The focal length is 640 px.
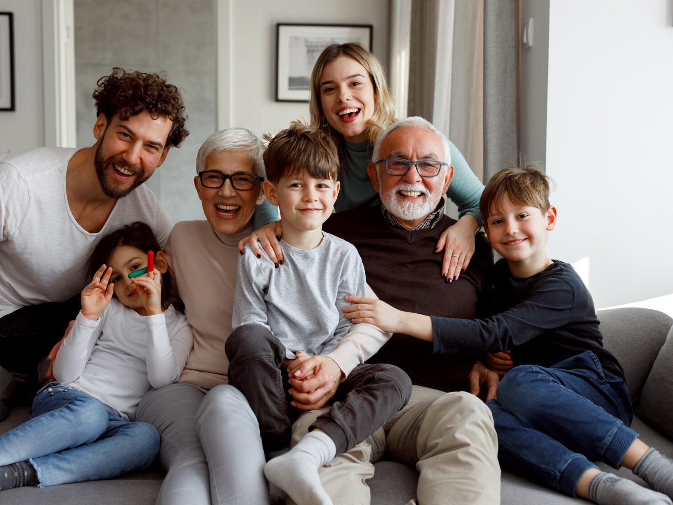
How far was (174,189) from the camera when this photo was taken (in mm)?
6120

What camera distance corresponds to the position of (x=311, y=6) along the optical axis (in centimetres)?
515

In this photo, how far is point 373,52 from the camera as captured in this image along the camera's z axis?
17.1 feet

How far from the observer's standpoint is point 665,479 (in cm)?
139

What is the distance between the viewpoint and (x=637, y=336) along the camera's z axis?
6.28 feet

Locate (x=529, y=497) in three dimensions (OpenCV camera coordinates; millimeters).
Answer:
(402, 512, 1369)

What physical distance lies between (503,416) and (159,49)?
220 inches

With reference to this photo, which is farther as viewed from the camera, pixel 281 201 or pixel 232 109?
pixel 232 109

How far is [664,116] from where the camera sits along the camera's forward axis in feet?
7.74

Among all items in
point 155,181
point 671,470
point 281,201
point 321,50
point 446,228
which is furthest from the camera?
point 155,181

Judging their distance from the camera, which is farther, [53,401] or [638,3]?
[638,3]

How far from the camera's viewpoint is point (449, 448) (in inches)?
53.9

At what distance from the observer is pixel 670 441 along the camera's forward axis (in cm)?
166

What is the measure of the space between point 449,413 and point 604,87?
4.85 ft

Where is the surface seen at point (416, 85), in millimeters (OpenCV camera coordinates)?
(489, -1027, 3994)

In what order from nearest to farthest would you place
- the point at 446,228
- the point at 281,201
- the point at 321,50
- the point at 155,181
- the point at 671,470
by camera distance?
1. the point at 671,470
2. the point at 281,201
3. the point at 446,228
4. the point at 321,50
5. the point at 155,181

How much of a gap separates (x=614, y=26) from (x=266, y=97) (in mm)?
3269

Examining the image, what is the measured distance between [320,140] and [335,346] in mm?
537

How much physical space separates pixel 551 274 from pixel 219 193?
0.94 m

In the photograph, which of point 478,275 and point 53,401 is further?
point 478,275

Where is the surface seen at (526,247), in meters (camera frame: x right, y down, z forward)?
(0.52, -0.01, 1.78)

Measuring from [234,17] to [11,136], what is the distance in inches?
78.1

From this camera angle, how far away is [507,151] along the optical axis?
2567 mm
